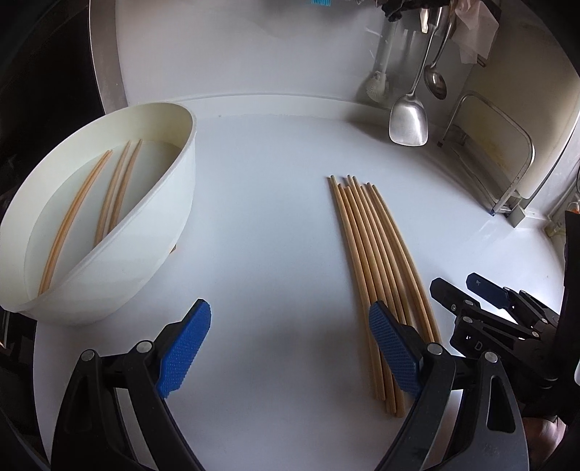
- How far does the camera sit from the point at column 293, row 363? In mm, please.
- 142 mm
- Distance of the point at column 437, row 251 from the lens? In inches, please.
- 8.5 in
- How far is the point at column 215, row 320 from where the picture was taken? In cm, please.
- 15.4 cm
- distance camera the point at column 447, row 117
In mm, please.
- 361 mm
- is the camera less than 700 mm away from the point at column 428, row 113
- yes
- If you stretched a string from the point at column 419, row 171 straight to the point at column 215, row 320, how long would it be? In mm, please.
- 356 mm
